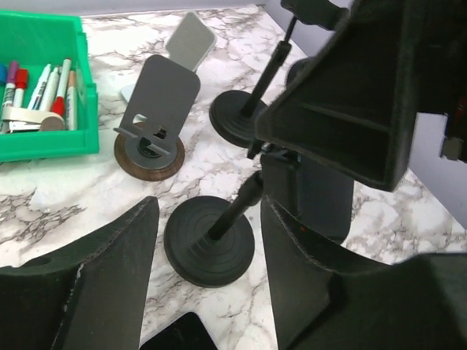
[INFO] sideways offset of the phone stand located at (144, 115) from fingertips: 83 millimeters to the left.
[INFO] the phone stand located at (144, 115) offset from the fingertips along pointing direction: 189 millimeters.
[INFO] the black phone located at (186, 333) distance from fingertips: 220 millimeters.
